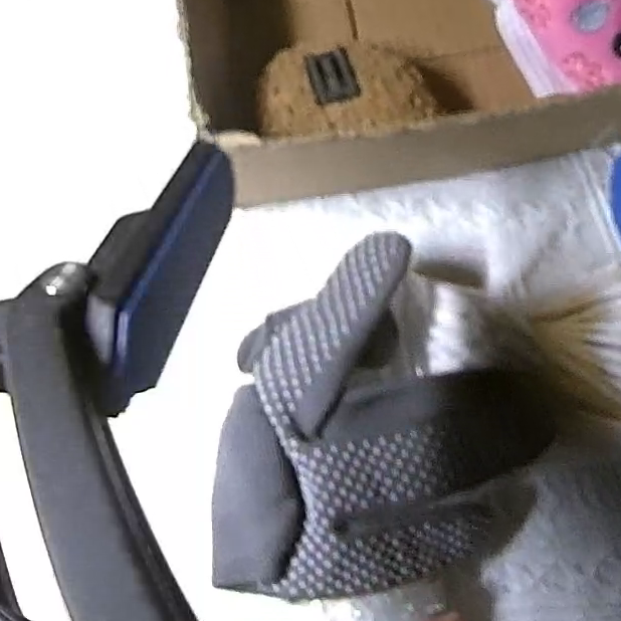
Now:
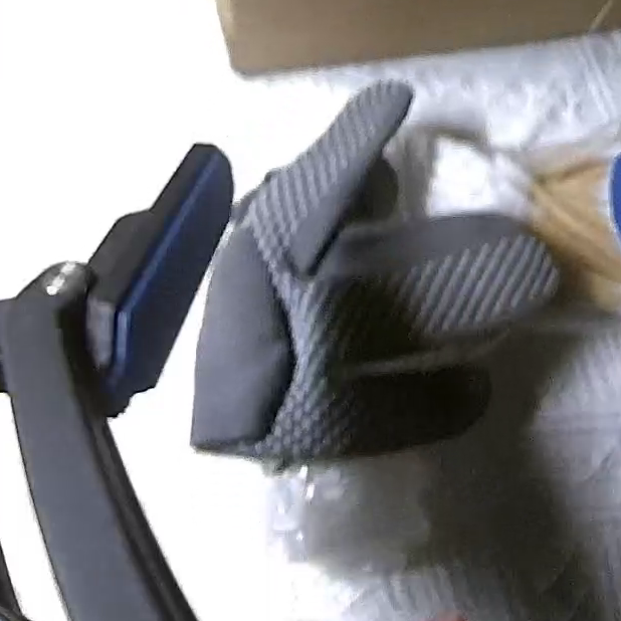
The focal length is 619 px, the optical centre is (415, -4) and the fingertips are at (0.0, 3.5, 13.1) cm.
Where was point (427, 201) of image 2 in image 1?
[428, 351]
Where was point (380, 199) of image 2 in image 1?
[381, 346]
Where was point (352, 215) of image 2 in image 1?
[354, 371]
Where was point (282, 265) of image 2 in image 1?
[289, 431]
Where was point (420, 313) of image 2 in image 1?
[422, 466]
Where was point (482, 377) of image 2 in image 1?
[482, 514]
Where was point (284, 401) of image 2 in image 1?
[297, 550]
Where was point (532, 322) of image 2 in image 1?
[529, 463]
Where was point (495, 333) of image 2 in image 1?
[494, 475]
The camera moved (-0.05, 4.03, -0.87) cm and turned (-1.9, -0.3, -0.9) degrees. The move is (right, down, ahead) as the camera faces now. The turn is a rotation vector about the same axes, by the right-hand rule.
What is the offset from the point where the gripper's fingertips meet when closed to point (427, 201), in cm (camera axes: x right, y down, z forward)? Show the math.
Same point in image 1: (428, 351)
Lens distortion: too large to triangulate
Depth by eye: about 17.7 cm
Right of the camera: about 0.4 cm
Down from the camera: about 6.1 cm
From the fingertips = (right, down, depth) - fingertips = (0.4, 6.1, 17.7) - (0.0, 3.5, 13.1) = (0.4, 2.6, 4.6) cm
Between the fingers? no
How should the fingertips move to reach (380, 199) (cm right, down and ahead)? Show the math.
Same point in image 1: (381, 346)
Lens distortion: too large to triangulate
Depth by eye: about 17.2 cm
Right of the camera: about -1.0 cm
Down from the camera: about 5.9 cm
From the fingertips = (right, down, depth) - fingertips = (-1.0, 5.9, 17.2) - (0.0, 3.5, 13.1) = (-1.0, 2.4, 4.1) cm
Between the fingers? no
